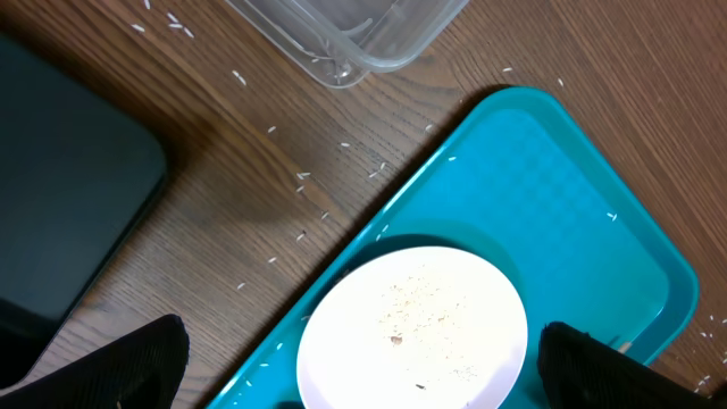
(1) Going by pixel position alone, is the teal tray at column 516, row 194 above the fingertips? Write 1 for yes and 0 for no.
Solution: 1.
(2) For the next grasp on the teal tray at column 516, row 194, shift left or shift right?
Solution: Easy: right.
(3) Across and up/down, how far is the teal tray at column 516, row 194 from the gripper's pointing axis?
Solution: Aligning the claw with the teal tray at column 516, row 194 in the gripper's own frame takes 12.1 centimeters right and 4.9 centimeters down.
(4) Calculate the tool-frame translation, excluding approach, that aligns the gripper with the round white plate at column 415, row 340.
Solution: The gripper should go 4.1 centimeters right and 15.8 centimeters down.
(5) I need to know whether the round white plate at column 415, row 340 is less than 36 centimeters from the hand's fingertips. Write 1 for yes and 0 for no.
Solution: 1
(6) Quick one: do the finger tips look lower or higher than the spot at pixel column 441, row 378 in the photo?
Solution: The finger tips are higher in the photo.
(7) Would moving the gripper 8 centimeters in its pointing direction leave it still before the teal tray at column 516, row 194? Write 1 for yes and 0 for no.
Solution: 1
